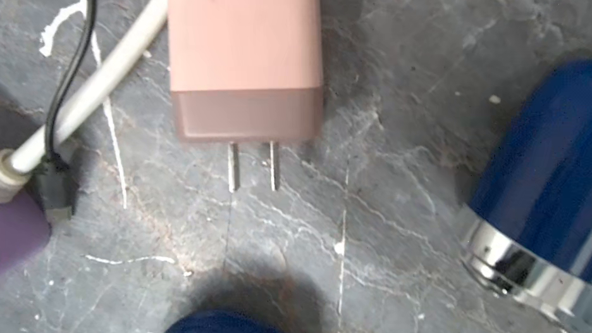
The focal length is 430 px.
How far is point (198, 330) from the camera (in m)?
0.136
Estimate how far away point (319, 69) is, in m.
0.115
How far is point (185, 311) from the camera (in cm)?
15.2
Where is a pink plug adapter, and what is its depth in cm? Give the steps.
Position in the image: (241, 4)
Edges: (171, 76), (322, 71)
Apparent size = sqrt((322 - 171)^2 + (76 - 71)^2) = 151 px
Actual size ≈ 4.1 cm
Distance from the camera = focal length * actual size / apparent size = 430 * 4.1 / 151 = 11.7 cm
